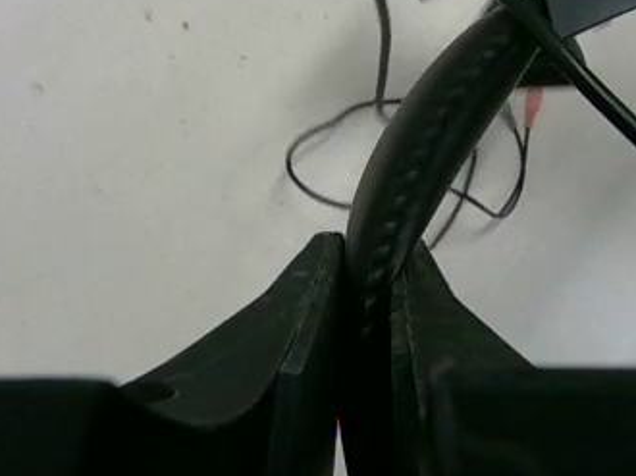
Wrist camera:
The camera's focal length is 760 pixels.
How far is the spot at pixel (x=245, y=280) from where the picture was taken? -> 522 mm.
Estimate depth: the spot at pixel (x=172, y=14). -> 535 mm.
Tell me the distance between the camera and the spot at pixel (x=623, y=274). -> 527 mm.
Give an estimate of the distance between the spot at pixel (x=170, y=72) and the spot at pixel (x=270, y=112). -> 75 mm.
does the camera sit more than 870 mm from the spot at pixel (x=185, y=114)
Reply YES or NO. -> NO.
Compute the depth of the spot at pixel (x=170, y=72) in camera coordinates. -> 532 mm.
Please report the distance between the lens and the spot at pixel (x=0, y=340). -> 516 mm.
